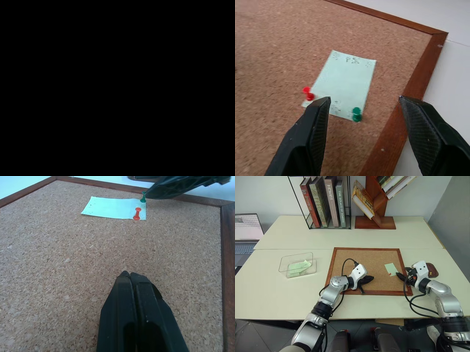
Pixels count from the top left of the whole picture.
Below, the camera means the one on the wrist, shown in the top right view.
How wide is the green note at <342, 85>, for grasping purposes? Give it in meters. Approx. 0.051 m.
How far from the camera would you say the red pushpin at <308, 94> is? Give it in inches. Approx. 4.8 in.
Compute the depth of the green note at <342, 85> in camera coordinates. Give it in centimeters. Approx. 13.6 cm.
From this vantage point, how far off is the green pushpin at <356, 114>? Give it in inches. Approx. 4.4 in.
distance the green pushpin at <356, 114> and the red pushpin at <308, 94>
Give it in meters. Approx. 0.044 m.
